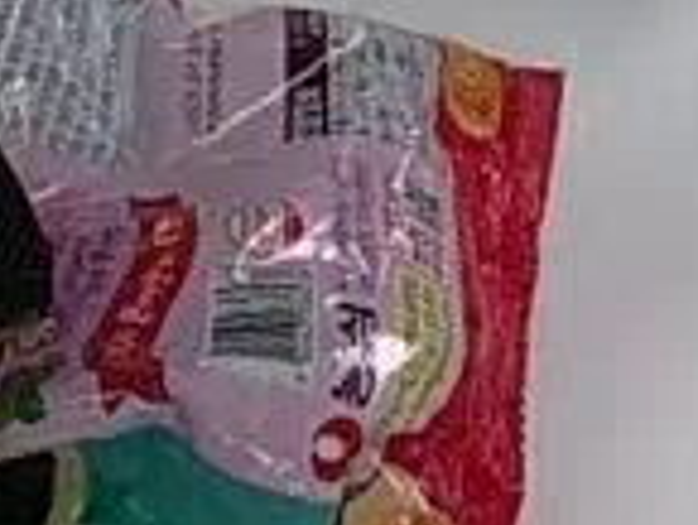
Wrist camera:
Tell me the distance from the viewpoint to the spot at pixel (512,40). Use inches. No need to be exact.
15 inches
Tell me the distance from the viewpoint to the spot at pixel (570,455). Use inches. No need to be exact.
11 inches
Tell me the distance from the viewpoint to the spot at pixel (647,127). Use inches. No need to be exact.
15 inches
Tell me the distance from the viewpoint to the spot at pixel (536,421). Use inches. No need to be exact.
11 inches
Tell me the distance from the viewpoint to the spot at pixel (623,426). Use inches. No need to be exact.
12 inches
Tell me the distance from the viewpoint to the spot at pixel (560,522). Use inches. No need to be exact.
10 inches
